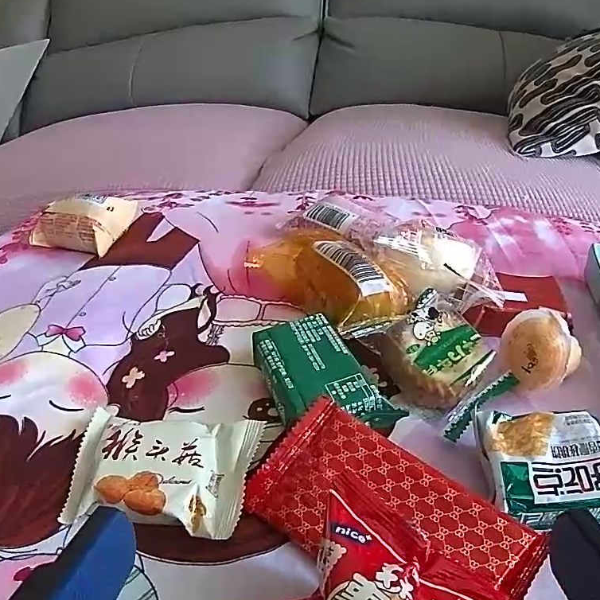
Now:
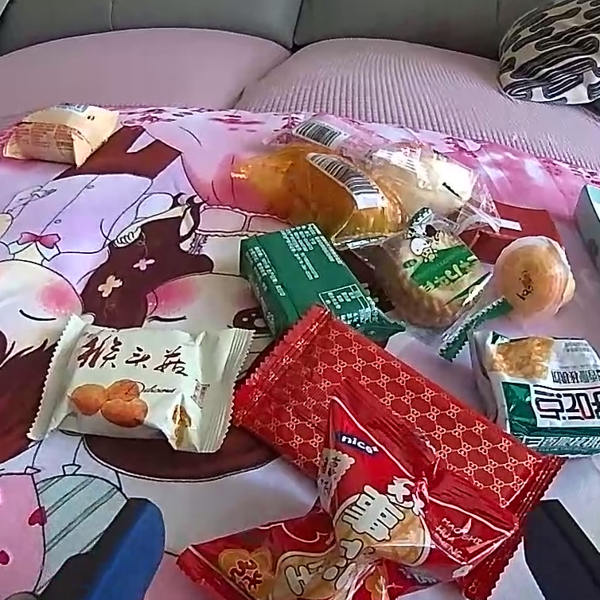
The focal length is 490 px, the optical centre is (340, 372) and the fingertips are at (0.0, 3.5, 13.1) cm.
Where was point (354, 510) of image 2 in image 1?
[343, 596]
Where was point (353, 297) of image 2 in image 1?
[358, 386]
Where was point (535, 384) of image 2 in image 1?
[533, 461]
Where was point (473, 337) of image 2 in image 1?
[475, 417]
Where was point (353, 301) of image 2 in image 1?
[358, 390]
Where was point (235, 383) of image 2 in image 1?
[247, 474]
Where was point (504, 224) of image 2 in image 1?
[508, 297]
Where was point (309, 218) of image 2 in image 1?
[318, 306]
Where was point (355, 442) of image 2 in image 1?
[348, 532]
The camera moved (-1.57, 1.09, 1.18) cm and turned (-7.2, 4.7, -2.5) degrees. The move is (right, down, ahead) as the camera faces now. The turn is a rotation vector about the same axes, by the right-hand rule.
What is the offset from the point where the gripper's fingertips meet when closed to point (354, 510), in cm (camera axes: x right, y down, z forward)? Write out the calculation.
Match in image 1: (343, 596)
Lens distortion: large, but it has little effect on this depth
Without the rotation = (343, 596) rotated by (7.2, -4.7, 2.5) degrees = (295, 525)
Parallax in x = 295 − 354 = -59 px
Pixels from centre = 295 − 340 = -45 px
Depth = (focal length × move right − pixels from centre × move ahead) ÷ parallax = (490 × (-1.57) − (-45) × 1.18) ÷ (-59) = (-769.3 − (-53.1)) ÷ (-59) = -716.2 ÷ (-59) = 12.1 cm
Right of the camera = (x − centre x) × depth ÷ focal length = (354 − 340) × 12.1 ÷ 490 = 0.3 cm
Down from the camera = (y − centre y) × depth ÷ focal length = (510 − 372) × 12.1 ÷ 490 = 3.4 cm
From the fingertips = (right, down, depth) − fingertips = (0.3, 3.4, 12.1) − (0.0, 3.5, 13.1) = (0.3, -0.1, -1.0) cm
Between the fingers? yes
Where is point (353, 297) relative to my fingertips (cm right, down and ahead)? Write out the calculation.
Match in image 1: (358, 386)
Lens distortion: small
Without the rotation = (358, 386) rotated by (7.2, -4.7, 2.5) degrees = (318, 324)
Parallax in x = 318 − 353 = -35 px
Pixels from centre = 318 − 340 = -22 px
Depth = (focal length × move right − pixels from centre × move ahead) ÷ parallax = (490 × (-1.57) − (-22) × 1.18) ÷ (-35) = (-769.3 − (-25.96)) ÷ (-35) = -743.34 ÷ (-35) = 21.2 cm
Right of the camera = (x − centre x) × depth ÷ focal length = (353 − 340) × 21.2 ÷ 490 = 0.6 cm
Down from the camera = (y − centre y) × depth ÷ focal length = (297 − 372) × 21.2 ÷ 490 = -3.2 cm
From the fingertips = (right, down, depth) − fingertips = (0.6, -3.2, 21.2) − (0.0, 3.5, 13.1) = (0.6, -6.7, 8.1) cm
Between the fingers? no
